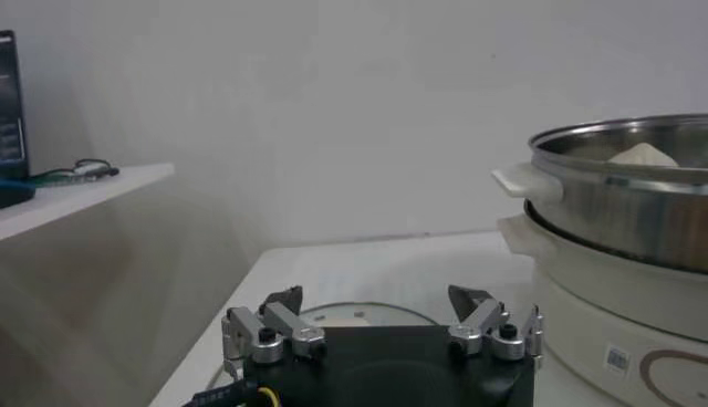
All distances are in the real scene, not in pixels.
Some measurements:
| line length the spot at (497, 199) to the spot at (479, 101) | 19 cm |
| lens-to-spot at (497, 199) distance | 70 cm |
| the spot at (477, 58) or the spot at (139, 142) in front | The spot at (477, 58) |
